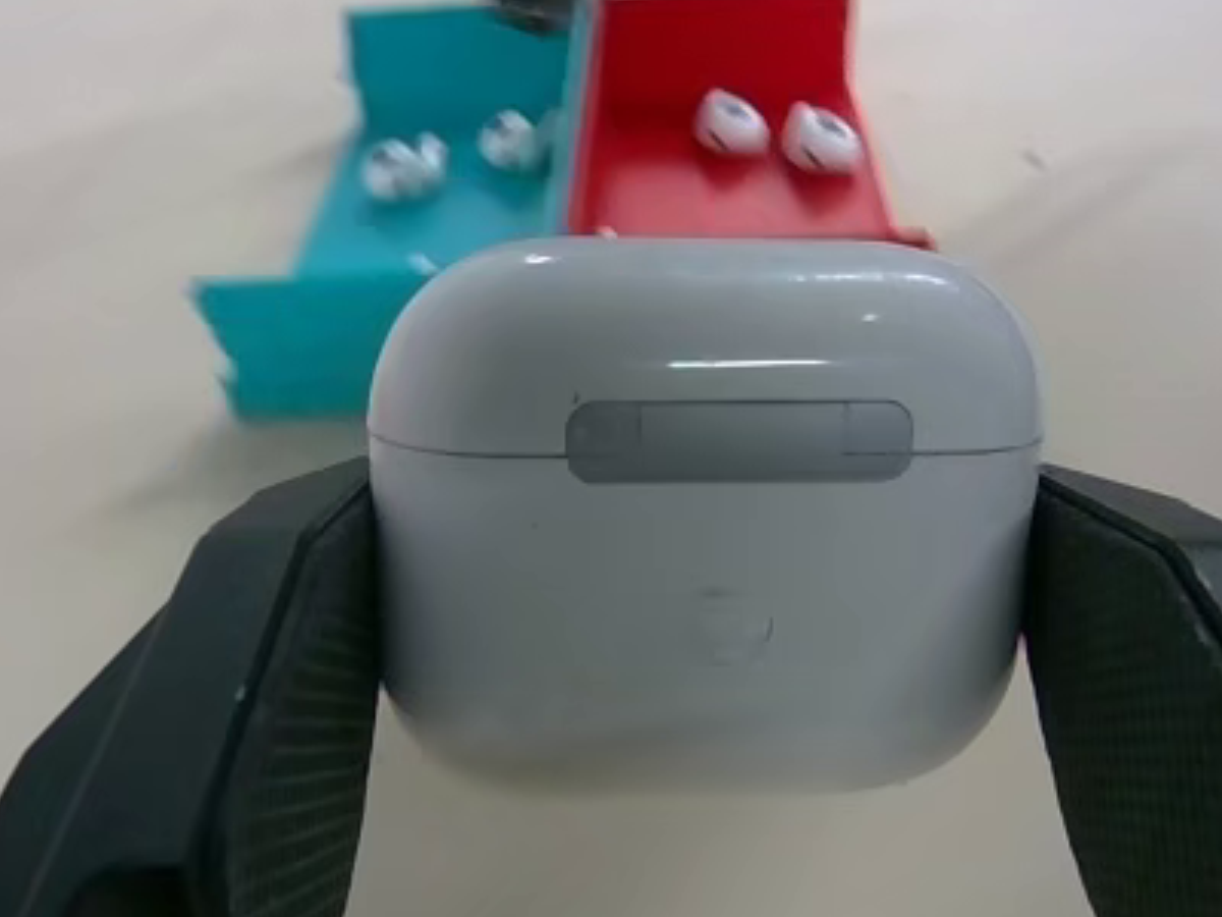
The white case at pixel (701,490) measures 50 mm across.
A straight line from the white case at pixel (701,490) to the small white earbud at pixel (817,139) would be 276 mm long.
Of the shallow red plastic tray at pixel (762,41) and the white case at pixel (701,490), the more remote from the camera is the shallow red plastic tray.
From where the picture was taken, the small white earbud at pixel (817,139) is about 345 mm away.
